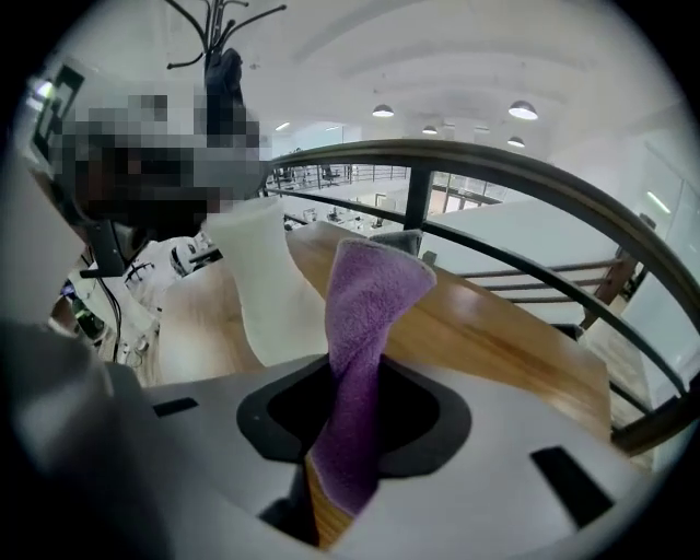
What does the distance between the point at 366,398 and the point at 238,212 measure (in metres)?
0.135

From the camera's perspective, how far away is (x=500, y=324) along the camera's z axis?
24.1 centimetres

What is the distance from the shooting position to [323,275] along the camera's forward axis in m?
0.368

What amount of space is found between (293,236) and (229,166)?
494 millimetres

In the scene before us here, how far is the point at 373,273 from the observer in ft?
0.311

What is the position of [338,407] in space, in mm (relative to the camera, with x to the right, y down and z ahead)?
(-9, 81, 85)

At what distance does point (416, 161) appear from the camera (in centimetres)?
36.8

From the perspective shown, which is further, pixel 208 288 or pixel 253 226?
pixel 208 288

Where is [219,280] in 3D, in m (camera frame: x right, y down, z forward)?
(-0.344, 0.014, 0.351)

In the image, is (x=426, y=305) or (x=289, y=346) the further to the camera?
(x=426, y=305)

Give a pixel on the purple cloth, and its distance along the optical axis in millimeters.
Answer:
[365,329], 91 millimeters

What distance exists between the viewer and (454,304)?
28.7cm

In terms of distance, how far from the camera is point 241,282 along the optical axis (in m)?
0.107

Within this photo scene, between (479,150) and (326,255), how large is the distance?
1.472 ft

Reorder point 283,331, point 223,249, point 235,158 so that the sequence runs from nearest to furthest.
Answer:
point 235,158, point 223,249, point 283,331

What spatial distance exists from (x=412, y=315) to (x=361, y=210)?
0.478m

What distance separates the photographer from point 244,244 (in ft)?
0.284

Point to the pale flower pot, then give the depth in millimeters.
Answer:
[256, 290], 111 millimeters

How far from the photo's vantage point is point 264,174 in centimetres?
8.5
